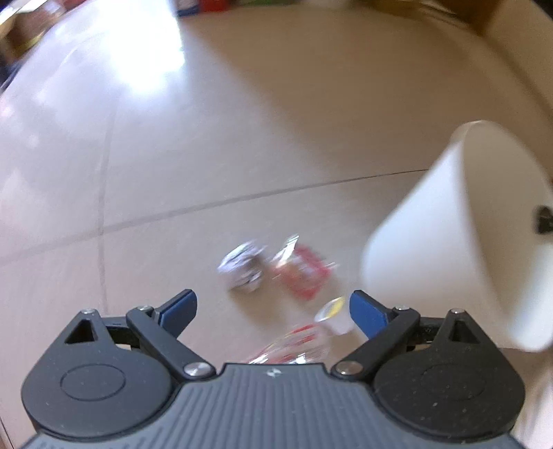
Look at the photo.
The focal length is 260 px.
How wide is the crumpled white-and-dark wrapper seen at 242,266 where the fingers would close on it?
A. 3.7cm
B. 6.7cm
B.

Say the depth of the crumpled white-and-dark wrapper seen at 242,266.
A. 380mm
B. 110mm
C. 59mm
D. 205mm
A.

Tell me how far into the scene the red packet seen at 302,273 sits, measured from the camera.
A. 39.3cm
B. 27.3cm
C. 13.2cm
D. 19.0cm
A.

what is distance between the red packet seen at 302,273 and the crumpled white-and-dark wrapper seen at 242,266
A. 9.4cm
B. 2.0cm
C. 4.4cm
A.

